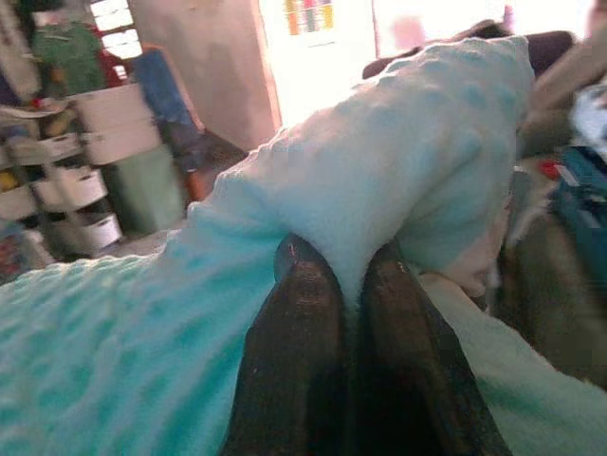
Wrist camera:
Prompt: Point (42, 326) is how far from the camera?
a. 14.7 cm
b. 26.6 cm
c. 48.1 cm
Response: a. 14.7 cm

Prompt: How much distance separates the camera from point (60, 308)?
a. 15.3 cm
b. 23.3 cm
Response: a. 15.3 cm

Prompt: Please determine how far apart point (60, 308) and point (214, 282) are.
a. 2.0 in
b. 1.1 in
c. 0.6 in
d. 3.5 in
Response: d. 3.5 in

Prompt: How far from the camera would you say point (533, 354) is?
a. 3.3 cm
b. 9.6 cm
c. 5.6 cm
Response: b. 9.6 cm

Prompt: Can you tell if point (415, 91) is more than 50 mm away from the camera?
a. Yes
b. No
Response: a. Yes

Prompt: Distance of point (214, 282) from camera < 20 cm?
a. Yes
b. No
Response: a. Yes

